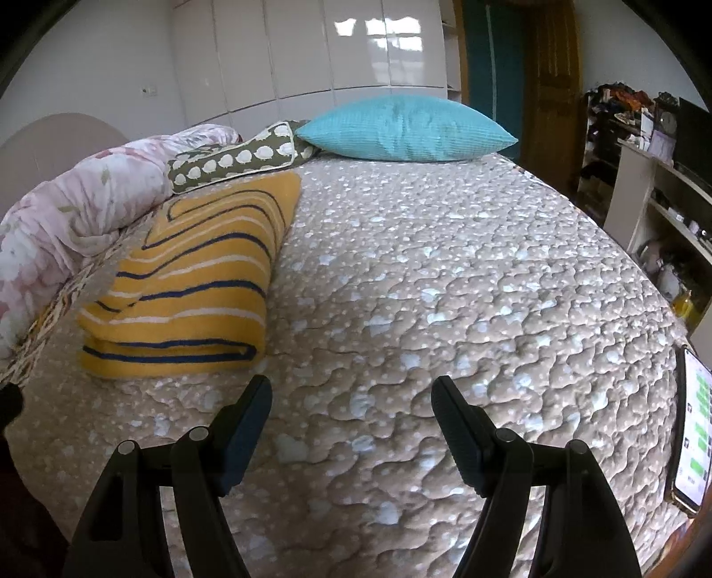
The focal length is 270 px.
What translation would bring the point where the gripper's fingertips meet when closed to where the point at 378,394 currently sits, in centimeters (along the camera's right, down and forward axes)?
(1.4, 1.3, 1.9)

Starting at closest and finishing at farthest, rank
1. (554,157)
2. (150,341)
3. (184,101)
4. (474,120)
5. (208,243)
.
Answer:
(150,341)
(208,243)
(474,120)
(184,101)
(554,157)

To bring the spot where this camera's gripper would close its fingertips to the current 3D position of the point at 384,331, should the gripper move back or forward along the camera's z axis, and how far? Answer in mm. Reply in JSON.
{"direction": "forward", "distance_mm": 53}

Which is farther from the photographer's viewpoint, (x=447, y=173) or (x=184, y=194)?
(x=184, y=194)

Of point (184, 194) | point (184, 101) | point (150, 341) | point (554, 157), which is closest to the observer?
point (150, 341)

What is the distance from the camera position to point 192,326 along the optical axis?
0.154 m

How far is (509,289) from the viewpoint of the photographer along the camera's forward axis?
0.197 m

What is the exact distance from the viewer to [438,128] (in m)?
0.407

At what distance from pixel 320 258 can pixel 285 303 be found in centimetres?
6.3

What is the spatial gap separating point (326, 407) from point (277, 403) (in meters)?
0.030

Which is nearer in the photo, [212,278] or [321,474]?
[321,474]

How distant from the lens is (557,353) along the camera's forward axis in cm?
14.5

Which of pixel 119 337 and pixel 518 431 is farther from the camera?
pixel 119 337

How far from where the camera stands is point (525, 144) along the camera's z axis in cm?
221.3

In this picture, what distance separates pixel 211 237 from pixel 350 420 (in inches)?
6.79

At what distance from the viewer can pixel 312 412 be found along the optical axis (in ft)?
0.470

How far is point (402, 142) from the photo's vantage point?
44.1 centimetres

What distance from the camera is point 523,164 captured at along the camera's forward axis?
235.1cm

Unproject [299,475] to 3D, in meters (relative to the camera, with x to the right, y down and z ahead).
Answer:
(-0.026, 0.085, 0.117)

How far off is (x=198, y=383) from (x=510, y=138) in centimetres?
56.9

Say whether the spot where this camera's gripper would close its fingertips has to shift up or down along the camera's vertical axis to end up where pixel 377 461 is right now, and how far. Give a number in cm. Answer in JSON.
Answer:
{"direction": "down", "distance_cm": 4.1}

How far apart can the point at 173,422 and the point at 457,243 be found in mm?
284

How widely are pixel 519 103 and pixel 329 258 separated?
3.410 m

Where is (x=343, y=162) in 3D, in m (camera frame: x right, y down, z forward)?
(-0.017, -0.312, 0.533)

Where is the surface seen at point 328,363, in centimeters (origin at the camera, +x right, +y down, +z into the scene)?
(-1.4, 3.5, 16.7)

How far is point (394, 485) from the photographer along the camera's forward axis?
0.362 feet

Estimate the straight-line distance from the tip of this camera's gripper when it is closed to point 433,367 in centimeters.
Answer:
5.6
